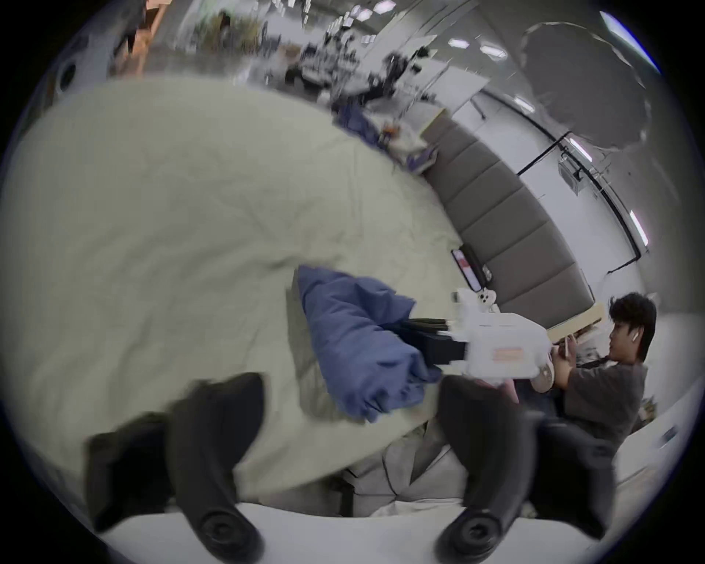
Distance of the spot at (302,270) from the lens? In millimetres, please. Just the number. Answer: 247
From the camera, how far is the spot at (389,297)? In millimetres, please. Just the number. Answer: 257
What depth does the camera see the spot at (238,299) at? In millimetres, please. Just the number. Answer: 194
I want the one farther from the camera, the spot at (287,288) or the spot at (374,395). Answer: spot at (287,288)
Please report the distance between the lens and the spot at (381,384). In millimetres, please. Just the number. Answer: 155
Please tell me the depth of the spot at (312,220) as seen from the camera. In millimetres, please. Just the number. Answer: 319
